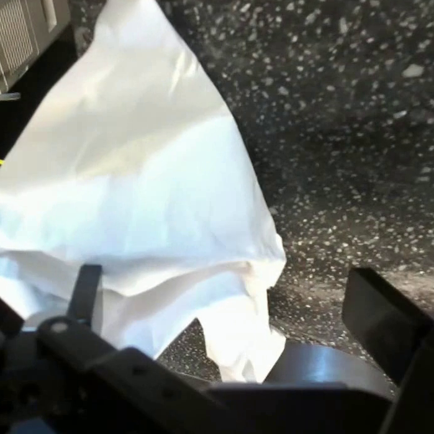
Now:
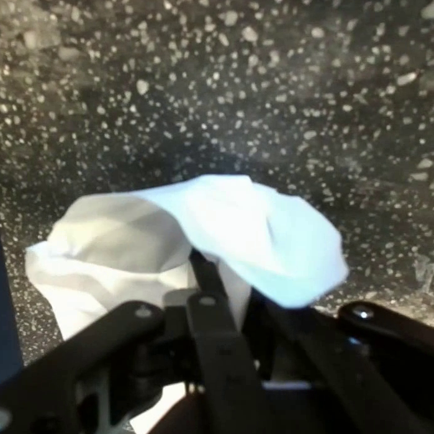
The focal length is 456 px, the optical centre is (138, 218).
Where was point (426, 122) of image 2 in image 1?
[420, 142]
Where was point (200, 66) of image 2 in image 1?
[249, 111]
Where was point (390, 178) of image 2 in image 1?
[401, 181]
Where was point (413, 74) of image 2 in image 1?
[404, 111]
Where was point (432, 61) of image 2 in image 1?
[416, 103]
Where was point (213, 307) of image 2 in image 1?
on the gripper
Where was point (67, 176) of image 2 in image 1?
hidden
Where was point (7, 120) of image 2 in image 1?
hidden
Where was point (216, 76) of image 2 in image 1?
[261, 117]
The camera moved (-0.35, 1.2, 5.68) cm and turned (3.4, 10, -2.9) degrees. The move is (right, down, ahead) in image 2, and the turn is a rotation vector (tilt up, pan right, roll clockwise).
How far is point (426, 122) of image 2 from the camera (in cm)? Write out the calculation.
Match in image 1: (420, 142)
Lens distortion: small
Corrected for the turn = (420, 142) rotated by (-3.4, -10, 2.9) degrees = (321, 186)
Parallax in x = 321 - 426 = -105 px
Pixels from centre = 321 - 138 = 183 px
Depth = (focal length · move right - pixels from centre · move ahead) / parallax = (456 · (-0.35) - 183 · 5.68) / (-105) = (-159.6 - 1039.44) / (-105) = -1199.04 / (-105) = 11.4 cm
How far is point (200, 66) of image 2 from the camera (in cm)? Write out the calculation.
Match in image 1: (249, 111)
Lens distortion: small
Corrected for the turn = (249, 111) rotated by (-3.4, -10, 2.9) degrees = (171, 145)
Parallax in y = 145 - 66 = 79 px
Pixels from centre = 145 - 218 = -73 px
Depth = (focal length · move down - pixels from centre · move ahead) / parallax = (456 · 1.2 - (-73) · 5.68) / 79 = (547.2 - (-414.64)) / 79 = 961.84 / 79 = 12.2 cm
